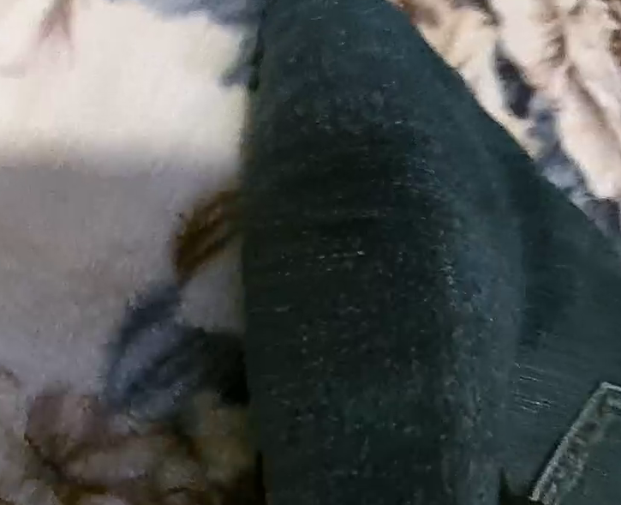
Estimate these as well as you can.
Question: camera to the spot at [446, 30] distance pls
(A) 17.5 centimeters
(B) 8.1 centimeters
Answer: A

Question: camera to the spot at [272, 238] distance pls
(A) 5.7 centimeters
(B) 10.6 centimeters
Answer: B

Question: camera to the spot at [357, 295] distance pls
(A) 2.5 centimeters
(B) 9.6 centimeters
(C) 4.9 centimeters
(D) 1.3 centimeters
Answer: B

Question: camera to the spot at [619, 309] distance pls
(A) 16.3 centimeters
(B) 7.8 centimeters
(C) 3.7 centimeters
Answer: A

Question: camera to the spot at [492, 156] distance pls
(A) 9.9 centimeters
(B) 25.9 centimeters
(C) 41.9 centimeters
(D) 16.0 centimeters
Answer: D

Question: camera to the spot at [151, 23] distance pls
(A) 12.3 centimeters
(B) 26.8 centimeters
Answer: A

